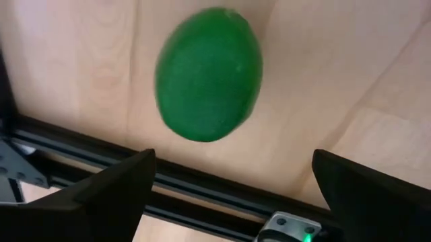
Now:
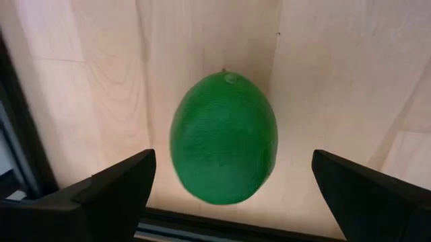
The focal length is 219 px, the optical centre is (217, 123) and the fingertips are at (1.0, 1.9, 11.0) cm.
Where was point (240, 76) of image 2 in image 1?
[239, 14]
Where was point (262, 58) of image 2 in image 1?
[262, 6]
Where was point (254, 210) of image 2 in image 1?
[219, 161]
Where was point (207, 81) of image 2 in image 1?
[206, 12]
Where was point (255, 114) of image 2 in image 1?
[247, 54]
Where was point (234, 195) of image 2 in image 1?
[209, 131]
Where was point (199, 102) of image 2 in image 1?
[195, 31]
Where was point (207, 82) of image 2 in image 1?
[206, 13]
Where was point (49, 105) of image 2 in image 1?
[18, 15]
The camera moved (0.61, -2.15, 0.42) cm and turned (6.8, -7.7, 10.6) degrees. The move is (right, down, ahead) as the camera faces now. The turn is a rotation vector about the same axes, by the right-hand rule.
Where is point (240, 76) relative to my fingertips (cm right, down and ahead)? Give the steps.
Same point in image 1: (239, 14)
Lens distortion: small
Without the rotation = (239, 14) rotated by (-6.8, 7.7, -10.6) degrees = (250, 38)
Parallax in y = 38 - 76 = -38 px
Pixels from centre = 38 - 123 = -85 px
Depth = (focal length × move down - pixels from centre × move ahead) / parallax = (219 × (-2.15) - (-85) × 0.42) / (-38) = (-470.85 - (-35.7)) / (-38) = -435.15 / (-38) = 11.5 cm
Right of the camera = (x - centre x) × depth / focal length = (240 - 217) × 11.5 / 219 = 1.2 cm
Down from the camera = (y - centre y) × depth / focal length = (76 - 123) × 11.5 / 219 = -2.5 cm
From the fingertips = (right, down, depth) - fingertips = (1.2, -2.5, 11.5) - (1.0, 1.9, 11.0) = (0.2, -4.4, 0.5) cm
Between the fingers? no
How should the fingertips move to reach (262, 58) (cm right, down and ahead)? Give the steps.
Same point in image 1: (262, 6)
Lens distortion: small
Without the rotation = (262, 6) rotated by (-6.8, 7.7, -10.6) degrees = (270, 26)
Parallax in y = 26 - 58 = -32 px
Pixels from centre = 26 - 123 = -97 px
Depth = (focal length × move down - pixels from centre × move ahead) / parallax = (219 × (-2.15) - (-97) × 0.42) / (-32) = (-470.85 - (-40.74)) / (-32) = -430.11 / (-32) = 13.4 cm
Right of the camera = (x - centre x) × depth / focal length = (262 - 217) × 13.4 / 219 = 2.8 cm
Down from the camera = (y - centre y) × depth / focal length = (58 - 123) × 13.4 / 219 = -4.0 cm
From the fingertips = (right, down, depth) - fingertips = (2.8, -4.0, 13.4) - (1.0, 1.9, 11.0) = (1.8, -5.9, 2.4) cm
Between the fingers? no
